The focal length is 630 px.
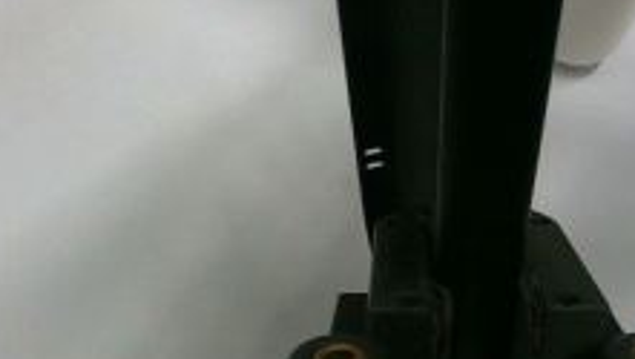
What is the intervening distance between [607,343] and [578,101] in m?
0.209

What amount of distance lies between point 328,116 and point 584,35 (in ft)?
0.362

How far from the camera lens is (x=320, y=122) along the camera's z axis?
0.832 ft

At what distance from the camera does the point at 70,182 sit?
238mm

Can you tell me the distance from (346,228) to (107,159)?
0.093m

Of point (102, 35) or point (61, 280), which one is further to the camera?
point (102, 35)

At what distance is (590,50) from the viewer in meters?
0.257

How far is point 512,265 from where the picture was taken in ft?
0.260

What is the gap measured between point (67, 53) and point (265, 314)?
0.151 m

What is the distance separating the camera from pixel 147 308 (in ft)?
0.671

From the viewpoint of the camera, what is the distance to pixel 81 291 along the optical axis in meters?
0.210

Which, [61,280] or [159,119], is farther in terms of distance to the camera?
[159,119]

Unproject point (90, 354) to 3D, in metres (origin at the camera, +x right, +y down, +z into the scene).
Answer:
(-0.068, 0.054, 0.195)

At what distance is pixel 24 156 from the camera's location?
24.6 cm

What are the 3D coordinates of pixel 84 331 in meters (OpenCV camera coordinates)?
(-0.071, 0.048, 0.200)

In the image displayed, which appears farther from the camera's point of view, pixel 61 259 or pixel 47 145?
pixel 47 145

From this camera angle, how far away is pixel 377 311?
7.7 cm
